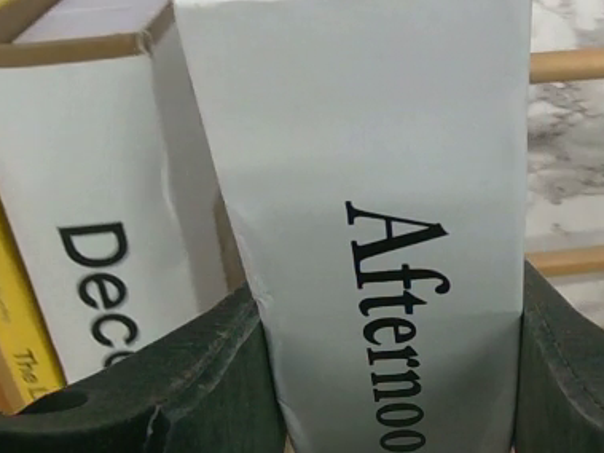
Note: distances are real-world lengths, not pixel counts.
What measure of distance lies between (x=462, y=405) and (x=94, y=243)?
9.5cm

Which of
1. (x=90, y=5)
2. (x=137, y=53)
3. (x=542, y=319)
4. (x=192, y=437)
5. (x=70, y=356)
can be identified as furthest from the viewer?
(x=70, y=356)

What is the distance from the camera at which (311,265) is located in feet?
0.34

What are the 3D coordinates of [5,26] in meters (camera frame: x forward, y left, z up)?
(0.168, 0.066, 0.046)

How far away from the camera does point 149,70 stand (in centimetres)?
15.1

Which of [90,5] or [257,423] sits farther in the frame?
[90,5]

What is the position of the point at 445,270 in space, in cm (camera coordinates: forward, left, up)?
(10.3, -2.2, -0.7)

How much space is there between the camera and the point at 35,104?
0.15m

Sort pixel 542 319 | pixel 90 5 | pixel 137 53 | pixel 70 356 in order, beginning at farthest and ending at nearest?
1. pixel 70 356
2. pixel 90 5
3. pixel 137 53
4. pixel 542 319

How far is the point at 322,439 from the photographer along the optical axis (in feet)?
0.43

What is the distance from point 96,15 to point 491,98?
10.8 cm

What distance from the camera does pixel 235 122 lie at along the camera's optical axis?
9.0cm

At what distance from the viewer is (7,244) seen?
18.3 centimetres

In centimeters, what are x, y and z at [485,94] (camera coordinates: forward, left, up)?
(8.4, -2.3, 1.7)

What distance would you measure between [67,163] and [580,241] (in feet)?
1.11

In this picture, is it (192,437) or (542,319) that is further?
(542,319)

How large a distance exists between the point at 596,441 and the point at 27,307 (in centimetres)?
16.4

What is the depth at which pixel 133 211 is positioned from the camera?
0.17 m

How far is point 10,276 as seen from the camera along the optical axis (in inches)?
7.42

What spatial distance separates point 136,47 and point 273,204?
0.07m

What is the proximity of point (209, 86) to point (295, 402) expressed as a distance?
2.42 inches

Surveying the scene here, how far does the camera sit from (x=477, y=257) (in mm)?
101

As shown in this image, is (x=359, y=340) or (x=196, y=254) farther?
(x=196, y=254)
